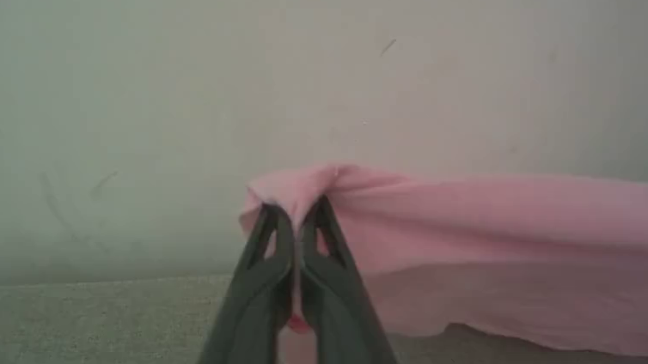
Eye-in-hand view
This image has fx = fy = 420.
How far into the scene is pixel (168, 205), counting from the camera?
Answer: 34.7 centimeters from the camera.
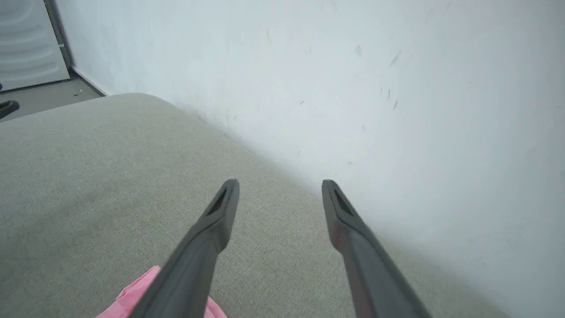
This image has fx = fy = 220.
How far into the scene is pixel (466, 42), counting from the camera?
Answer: 27.8 centimeters from the camera.
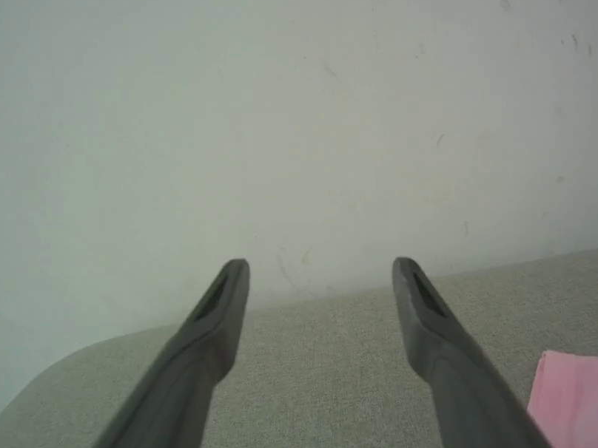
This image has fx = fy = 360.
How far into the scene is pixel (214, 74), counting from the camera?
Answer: 42.5 centimeters from the camera.
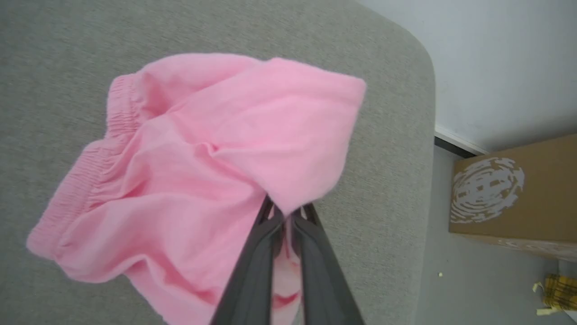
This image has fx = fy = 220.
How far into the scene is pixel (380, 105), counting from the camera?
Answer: 26.3 centimeters from the camera.
